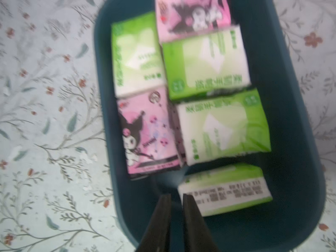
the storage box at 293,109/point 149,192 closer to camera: The storage box at 293,109
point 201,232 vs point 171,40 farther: Point 171,40
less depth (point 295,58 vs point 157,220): Point 157,220
